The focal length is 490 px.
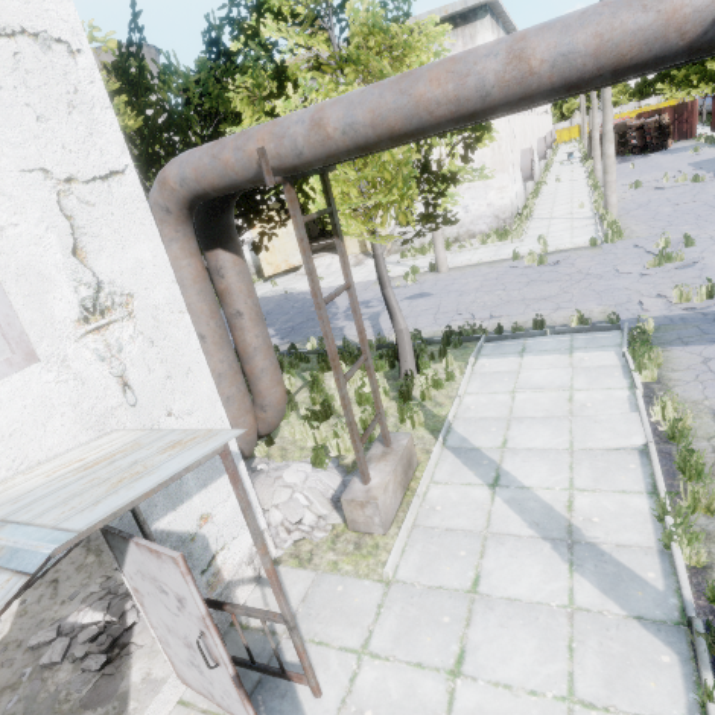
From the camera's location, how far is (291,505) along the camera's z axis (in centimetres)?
725

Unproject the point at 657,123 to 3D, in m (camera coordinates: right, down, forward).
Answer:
(24.71, -19.25, 42.61)

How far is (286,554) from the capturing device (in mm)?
6801

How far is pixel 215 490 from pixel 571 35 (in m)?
5.64

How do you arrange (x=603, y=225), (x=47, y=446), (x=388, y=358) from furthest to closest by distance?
1. (x=603, y=225)
2. (x=388, y=358)
3. (x=47, y=446)

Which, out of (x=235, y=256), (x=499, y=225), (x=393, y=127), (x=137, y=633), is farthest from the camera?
(x=499, y=225)

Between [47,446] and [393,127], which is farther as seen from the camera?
[393,127]

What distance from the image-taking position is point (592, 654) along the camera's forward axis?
4646 mm

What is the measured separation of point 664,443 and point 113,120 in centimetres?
822

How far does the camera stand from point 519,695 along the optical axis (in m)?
4.42

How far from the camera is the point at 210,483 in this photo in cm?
574

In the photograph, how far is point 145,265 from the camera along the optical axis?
5104mm

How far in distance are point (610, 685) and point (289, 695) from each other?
119 inches

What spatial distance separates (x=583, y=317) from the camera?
464 inches

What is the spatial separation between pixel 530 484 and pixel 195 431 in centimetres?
506

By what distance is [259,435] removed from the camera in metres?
8.39

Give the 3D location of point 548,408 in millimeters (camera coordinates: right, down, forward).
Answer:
(3408, 930, 8944)

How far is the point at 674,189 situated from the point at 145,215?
28290 mm

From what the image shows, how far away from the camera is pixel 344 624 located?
551 cm

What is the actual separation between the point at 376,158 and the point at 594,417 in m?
5.78

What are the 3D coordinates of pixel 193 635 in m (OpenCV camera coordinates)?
(-1.49, 2.52, 4.24)

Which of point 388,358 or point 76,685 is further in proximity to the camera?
point 388,358

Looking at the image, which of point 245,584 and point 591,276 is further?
point 591,276
